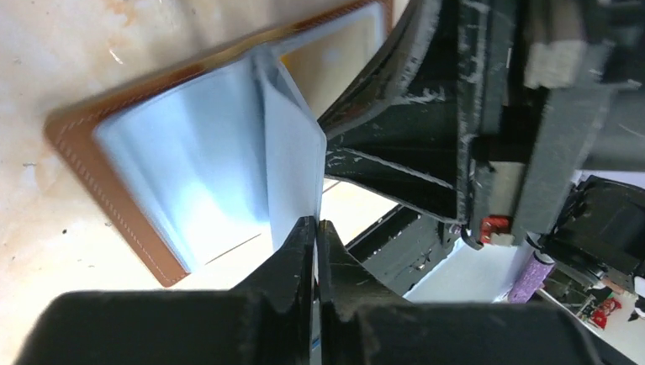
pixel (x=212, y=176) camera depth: 17 centimetres
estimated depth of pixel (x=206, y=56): 14 centimetres
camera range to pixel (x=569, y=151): 8 centimetres
